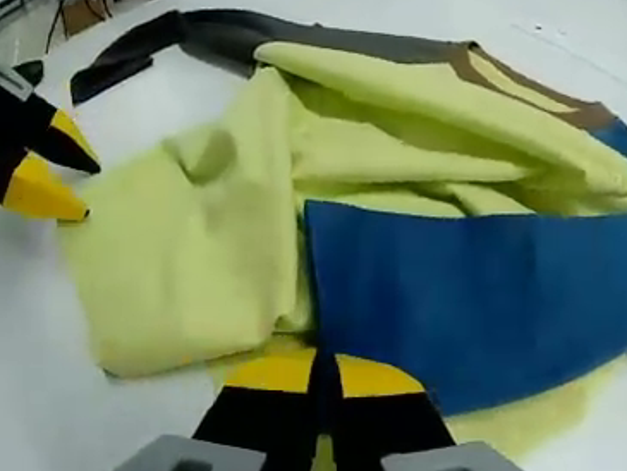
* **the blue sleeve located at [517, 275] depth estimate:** 12.3 centimeters.
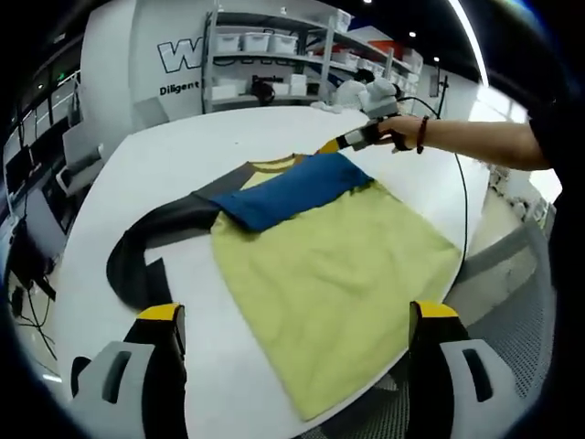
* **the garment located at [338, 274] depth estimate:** 22.5 centimeters.
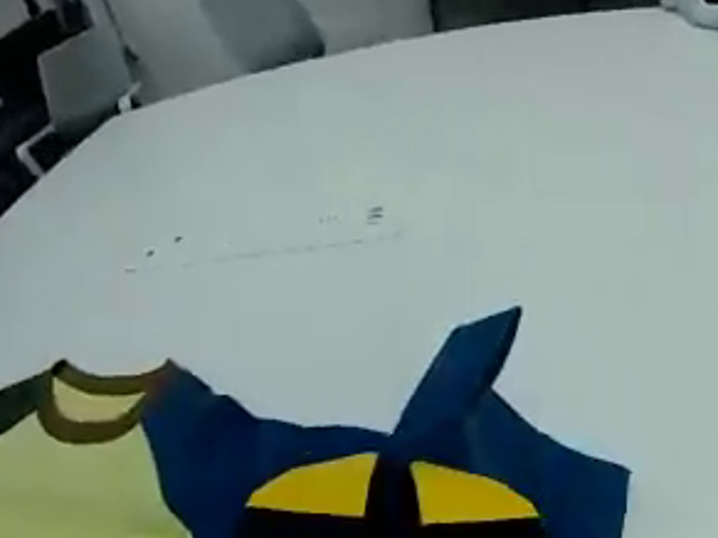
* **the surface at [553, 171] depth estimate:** 41.6 centimeters.
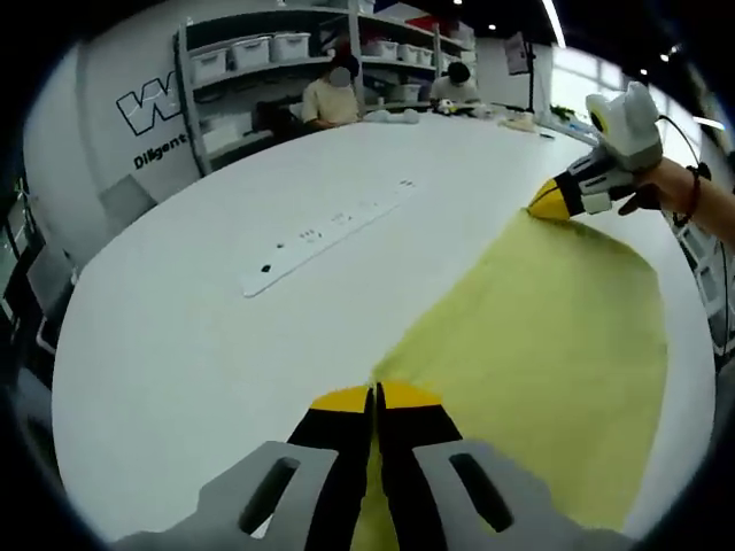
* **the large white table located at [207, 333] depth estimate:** 16.5 centimeters.
